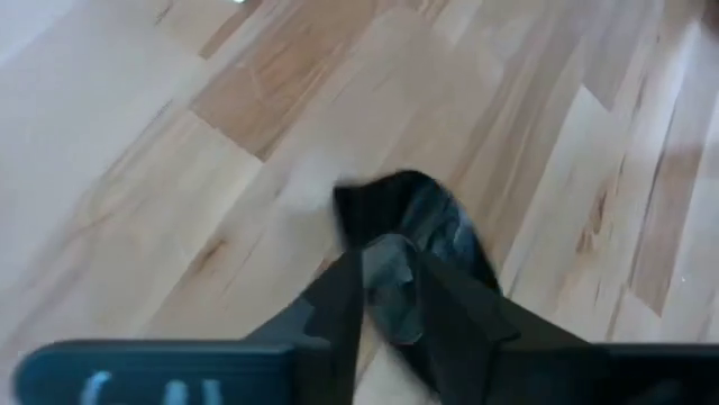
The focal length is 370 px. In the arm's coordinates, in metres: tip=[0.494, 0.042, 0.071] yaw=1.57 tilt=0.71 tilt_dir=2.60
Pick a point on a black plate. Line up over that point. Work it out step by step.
Black plate: at (410, 241)
Spot straight below the gripper: (341, 277)
Gap right in the image ≈ 0.020 m
Gap up in the image ≈ 0.013 m
Image right, in the arm's axes = (cos(yaw), sin(yaw)) = (cos(1.57), sin(1.57)) = (0.001, 1.000)
Image up, in the arm's axes = (-sin(yaw), cos(yaw)) = (-1.000, 0.001)
Move = gap right × image right + gap up × image up = 0.020 × (0.001, 1.000) + 0.013 × (-1.000, 0.001) = (-0.013, 0.020) m
New position = tip + move = (0.494, 0.042) + (-0.013, 0.020) = (0.481, 0.062) m
Distance to move = √((-0.013)² + 0.020²) = 0.024 m
Lined up before the move (within 0.02 m)? 0.024 ≥ 0.02, so no
